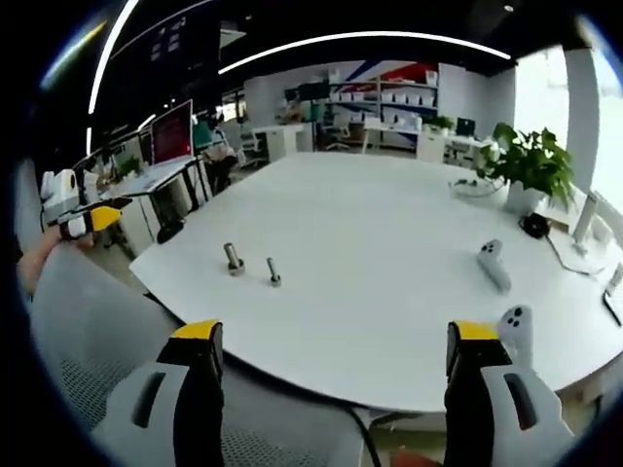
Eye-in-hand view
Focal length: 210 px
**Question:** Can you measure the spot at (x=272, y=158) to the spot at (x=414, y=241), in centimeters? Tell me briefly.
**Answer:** Going straight from the spot at (x=272, y=158) to the spot at (x=414, y=241) covers 361.4 centimeters.

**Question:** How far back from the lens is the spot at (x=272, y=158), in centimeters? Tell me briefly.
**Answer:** The depth of the spot at (x=272, y=158) is 353.8 centimeters.

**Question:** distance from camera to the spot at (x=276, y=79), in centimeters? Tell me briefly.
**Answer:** Seen from the camera, the spot at (x=276, y=79) lies at a depth of 493.2 centimeters.

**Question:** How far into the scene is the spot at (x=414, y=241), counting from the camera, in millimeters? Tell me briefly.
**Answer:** From where the picture was taken, the spot at (x=414, y=241) is about 434 millimeters away.

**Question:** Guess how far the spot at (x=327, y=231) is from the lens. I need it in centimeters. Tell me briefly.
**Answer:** In camera coordinates, the spot at (x=327, y=231) has a depth of 49.0 centimeters.

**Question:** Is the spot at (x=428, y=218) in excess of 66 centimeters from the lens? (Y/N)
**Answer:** N

